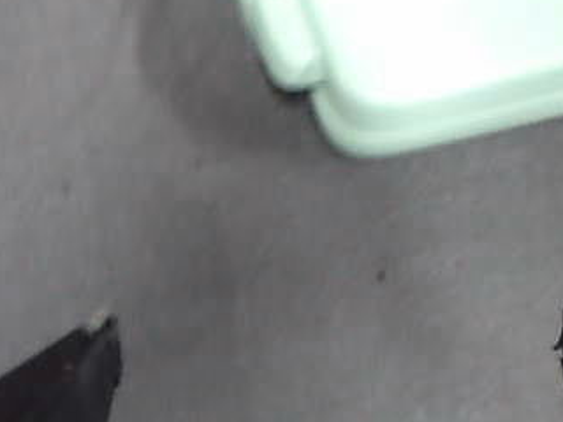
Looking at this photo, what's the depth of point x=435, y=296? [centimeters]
42.6 cm.
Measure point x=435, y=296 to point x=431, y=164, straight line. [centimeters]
7.9 cm.
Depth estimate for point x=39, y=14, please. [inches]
19.6 in.
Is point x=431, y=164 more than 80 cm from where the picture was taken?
No.
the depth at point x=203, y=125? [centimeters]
46.8 cm.
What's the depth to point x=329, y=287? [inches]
16.9 in.
